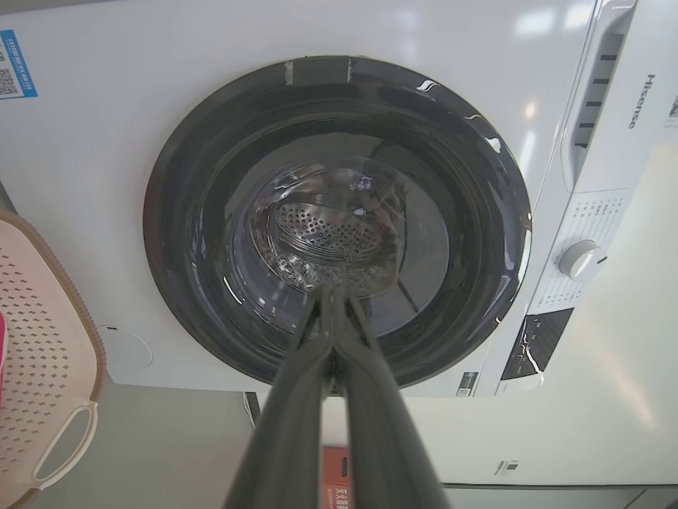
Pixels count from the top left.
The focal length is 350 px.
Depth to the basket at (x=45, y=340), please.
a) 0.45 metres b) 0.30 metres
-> a) 0.45 metres
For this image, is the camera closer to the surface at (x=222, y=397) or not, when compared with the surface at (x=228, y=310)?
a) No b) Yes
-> a) No
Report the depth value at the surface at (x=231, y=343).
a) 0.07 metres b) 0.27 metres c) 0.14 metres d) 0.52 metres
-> d) 0.52 metres
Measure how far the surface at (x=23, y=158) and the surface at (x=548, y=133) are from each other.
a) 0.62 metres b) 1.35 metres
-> a) 0.62 metres
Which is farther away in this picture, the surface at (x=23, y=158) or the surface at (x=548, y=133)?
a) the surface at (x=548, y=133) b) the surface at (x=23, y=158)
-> b) the surface at (x=23, y=158)
